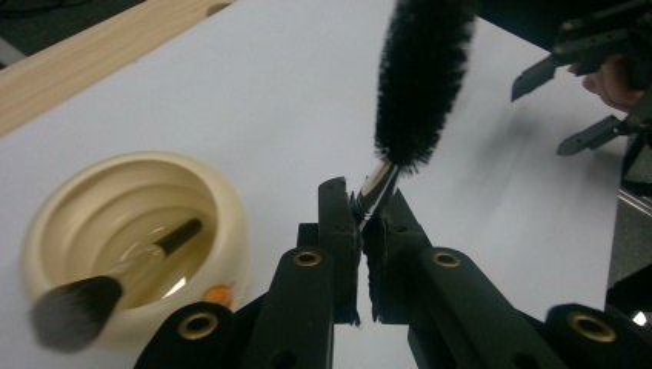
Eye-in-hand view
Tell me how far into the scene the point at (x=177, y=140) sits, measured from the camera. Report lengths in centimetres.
30.1 cm.
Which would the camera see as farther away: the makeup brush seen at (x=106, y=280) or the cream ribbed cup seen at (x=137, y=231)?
The cream ribbed cup.
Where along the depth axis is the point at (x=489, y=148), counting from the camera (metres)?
0.370 m.
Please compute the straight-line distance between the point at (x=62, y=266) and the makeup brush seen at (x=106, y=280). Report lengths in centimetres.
4.5 cm.
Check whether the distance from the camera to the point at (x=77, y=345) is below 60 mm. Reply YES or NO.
NO.
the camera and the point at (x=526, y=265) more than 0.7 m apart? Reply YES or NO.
NO.
